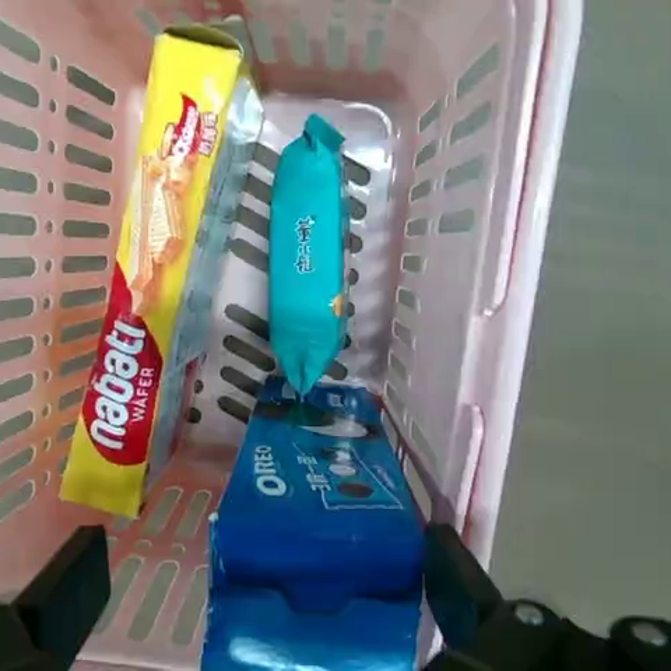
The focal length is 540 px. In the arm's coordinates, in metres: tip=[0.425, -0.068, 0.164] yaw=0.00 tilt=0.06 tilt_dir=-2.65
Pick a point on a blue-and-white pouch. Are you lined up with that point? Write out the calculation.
Blue-and-white pouch: pixel (320, 523)
Where the gripper would land: (271, 527)
Error right in the image: about 0.015 m
Error up in the image: about 0.006 m
Image right, in the arm's axes = (cos(yaw), sin(yaw)) = (cos(0.00), sin(0.00)) = (1.000, 0.000)
Image up, in the arm's axes = (-sin(yaw), cos(yaw)) = (0.000, 1.000)
Move = error right * image right + error up * image up = 0.015 * (1.000, 0.000) + 0.006 * (0.000, 1.000) = (0.015, 0.006) m
New position = tip + move = (0.425, -0.068) + (0.015, 0.006) = (0.440, -0.062) m
Distance to move = sqrt(0.015^2 + 0.006^2) = 0.016 m
Lined up (within 0.02 m)? 0.016 < 0.02, so yes
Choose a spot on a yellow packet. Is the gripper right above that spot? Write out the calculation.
Yellow packet: pixel (161, 327)
Where the gripper would land: (271, 527)
Error right in the image: about -0.050 m
Error up in the image: about 0.050 m
Image right, in the arm's axes = (cos(yaw), sin(yaw)) = (cos(0.00), sin(0.00)) = (1.000, 0.000)
Image up, in the arm's axes = (-sin(yaw), cos(yaw)) = (0.000, 1.000)
Move = error right * image right + error up * image up = -0.050 * (1.000, 0.000) + 0.050 * (0.000, 1.000) = (-0.050, 0.050) m
New position = tip + move = (0.425, -0.068) + (-0.050, 0.050) = (0.375, -0.018) m
Distance to move = sqrt((-0.050)^2 + 0.050^2) = 0.071 m
Lined up (within 0.02 m)? 0.071 >= 0.02, so no
